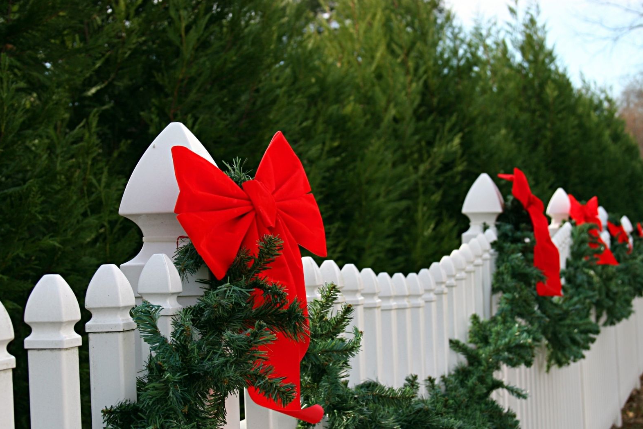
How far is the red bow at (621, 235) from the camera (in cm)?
818.0
